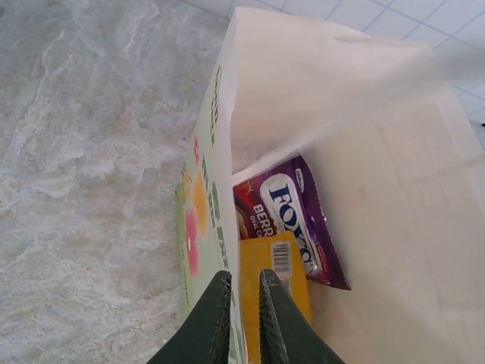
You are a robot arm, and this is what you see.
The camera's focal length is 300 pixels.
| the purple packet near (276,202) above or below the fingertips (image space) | above |
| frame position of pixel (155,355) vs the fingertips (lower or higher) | lower |
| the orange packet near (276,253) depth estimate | 0.250 metres |
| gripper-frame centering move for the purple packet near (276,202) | 0.031 metres to the right and 0.072 metres down |
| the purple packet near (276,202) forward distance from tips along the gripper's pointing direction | 0.171 metres |
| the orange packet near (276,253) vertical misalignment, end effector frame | 0.095 metres down |
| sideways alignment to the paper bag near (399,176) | 0.098 metres to the right |
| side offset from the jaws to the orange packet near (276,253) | 0.028 metres to the right |
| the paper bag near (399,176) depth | 0.186 metres |
